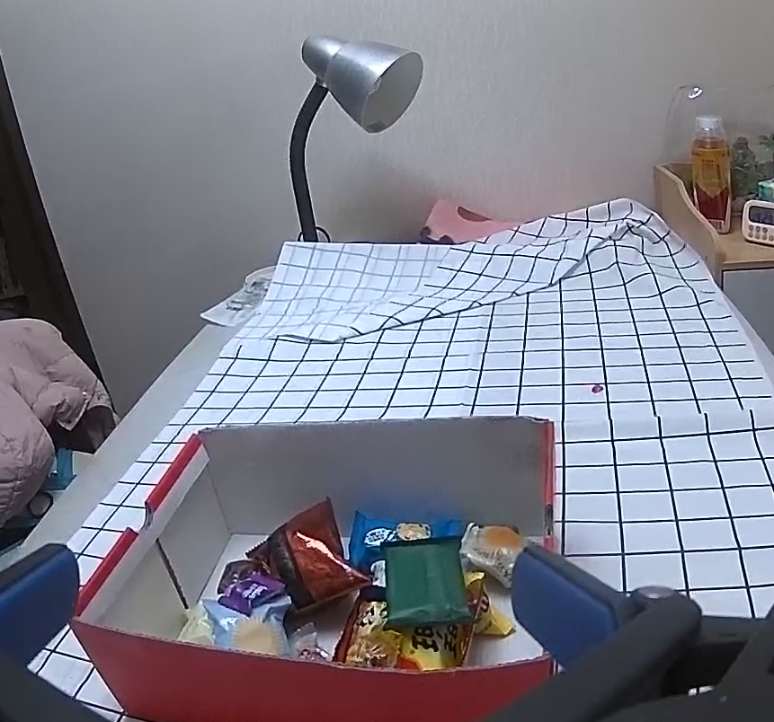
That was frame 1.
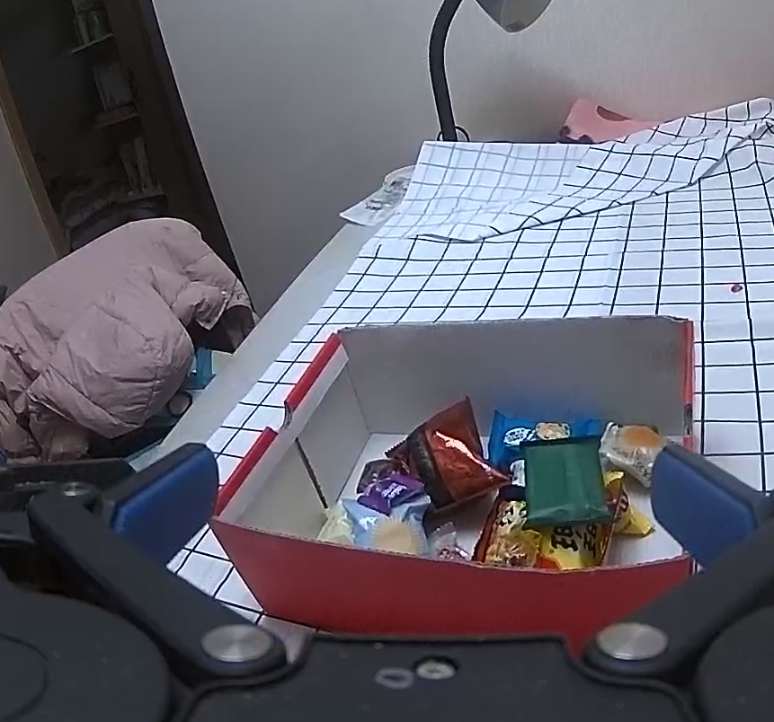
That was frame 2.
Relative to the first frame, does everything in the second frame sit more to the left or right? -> right
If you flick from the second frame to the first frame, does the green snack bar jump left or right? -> left
